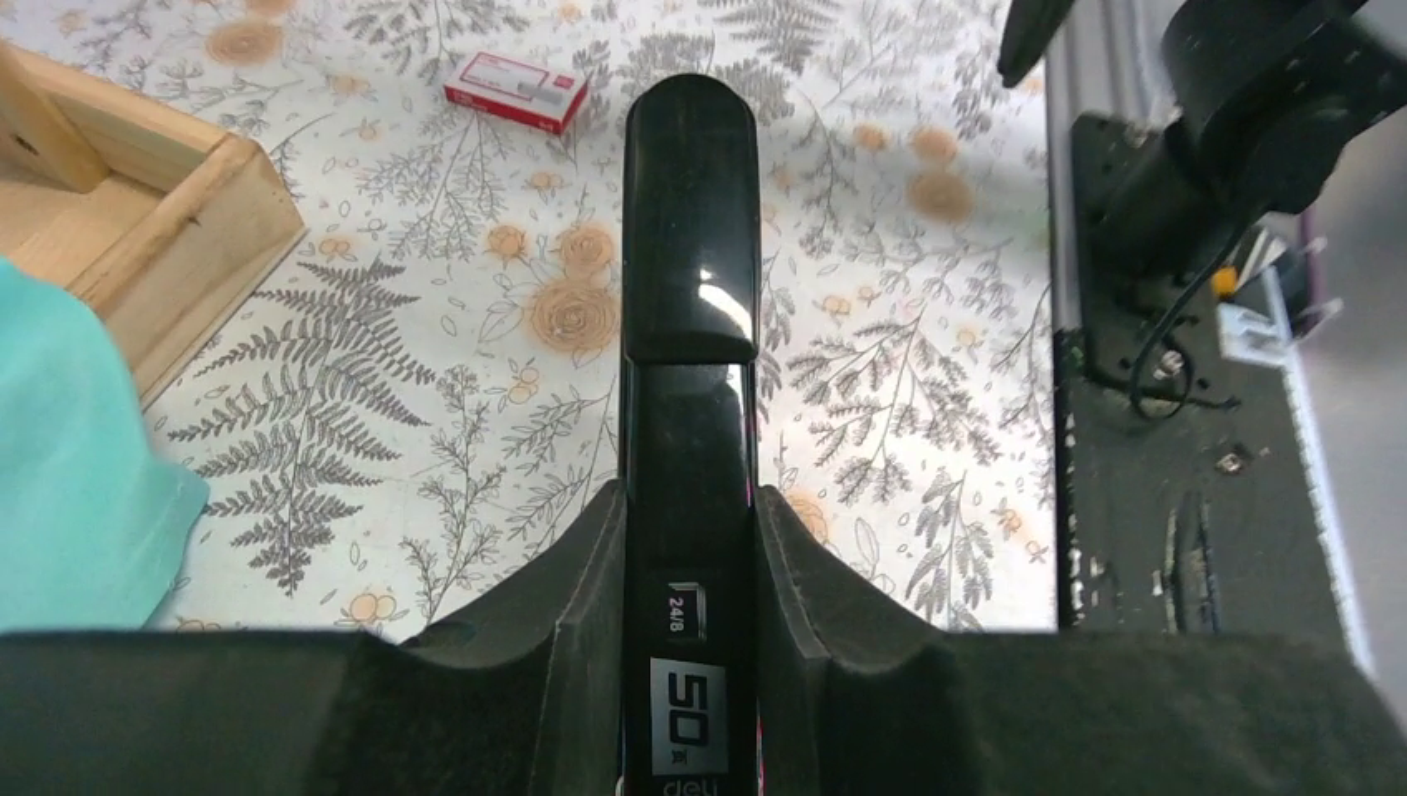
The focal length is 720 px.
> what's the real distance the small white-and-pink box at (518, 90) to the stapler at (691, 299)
31.8 centimetres
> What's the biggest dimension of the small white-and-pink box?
7.2 centimetres
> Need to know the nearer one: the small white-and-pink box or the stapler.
the stapler
